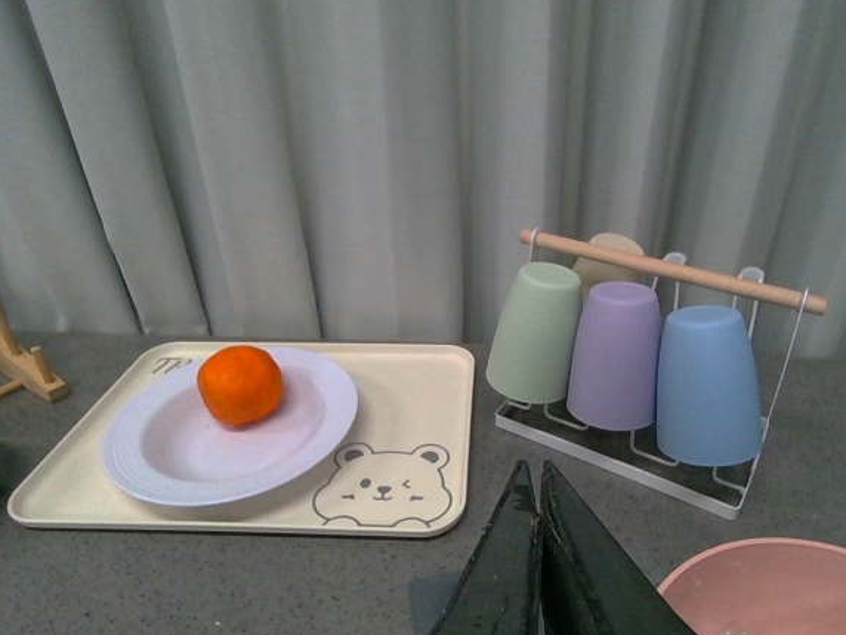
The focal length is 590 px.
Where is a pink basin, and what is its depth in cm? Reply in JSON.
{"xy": [796, 604], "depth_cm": 34.1}
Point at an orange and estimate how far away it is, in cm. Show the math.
Pixel: (241, 385)
Endpoints: (204, 403), (278, 366)
Apparent span = √((278 - 204)² + (403 - 366)²) = 83 px
Real span ≈ 7.5 cm
Distance = focal length · real span / apparent span = 590 · 7.5 / 83 = 53.3 cm
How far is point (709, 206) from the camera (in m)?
0.636
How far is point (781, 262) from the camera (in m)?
0.682
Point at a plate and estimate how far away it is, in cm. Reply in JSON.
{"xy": [161, 461], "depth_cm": 52.1}
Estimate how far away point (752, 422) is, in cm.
43.1
